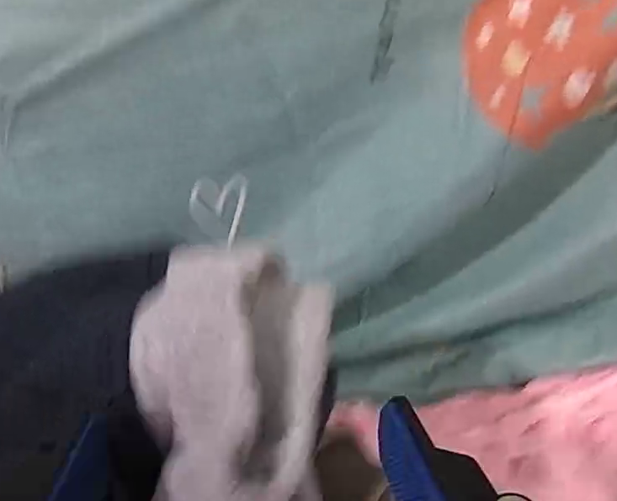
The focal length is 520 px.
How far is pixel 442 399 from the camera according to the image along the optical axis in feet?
1.18

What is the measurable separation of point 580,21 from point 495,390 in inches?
10.00

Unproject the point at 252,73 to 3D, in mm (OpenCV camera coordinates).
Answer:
(-35, -115, 323)

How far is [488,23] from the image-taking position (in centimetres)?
27.8

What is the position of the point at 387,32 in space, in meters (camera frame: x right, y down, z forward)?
(0.051, -0.133, 0.296)

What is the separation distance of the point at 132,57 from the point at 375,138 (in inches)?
6.84

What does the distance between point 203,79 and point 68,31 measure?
11.0 centimetres

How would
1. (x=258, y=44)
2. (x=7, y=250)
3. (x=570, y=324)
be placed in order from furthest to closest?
(x=7, y=250) → (x=570, y=324) → (x=258, y=44)

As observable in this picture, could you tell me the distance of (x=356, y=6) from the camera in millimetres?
292

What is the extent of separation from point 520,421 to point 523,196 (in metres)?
0.15

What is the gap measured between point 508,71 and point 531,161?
0.188 ft

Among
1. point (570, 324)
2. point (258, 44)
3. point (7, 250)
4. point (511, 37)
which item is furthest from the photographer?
point (7, 250)

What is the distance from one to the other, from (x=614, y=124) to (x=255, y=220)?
263 millimetres

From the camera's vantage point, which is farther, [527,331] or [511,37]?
[527,331]

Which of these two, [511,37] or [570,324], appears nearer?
[511,37]

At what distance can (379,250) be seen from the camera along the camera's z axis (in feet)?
1.11

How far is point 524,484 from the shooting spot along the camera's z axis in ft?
0.95

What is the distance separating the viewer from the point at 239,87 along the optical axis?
1.077 feet

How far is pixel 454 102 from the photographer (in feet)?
0.98

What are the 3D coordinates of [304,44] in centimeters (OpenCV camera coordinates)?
(0.0, -12.9, 30.9)

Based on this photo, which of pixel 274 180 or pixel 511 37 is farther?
pixel 274 180

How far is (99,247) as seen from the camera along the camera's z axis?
41.3cm

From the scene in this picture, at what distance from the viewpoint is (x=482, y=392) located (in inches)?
13.87
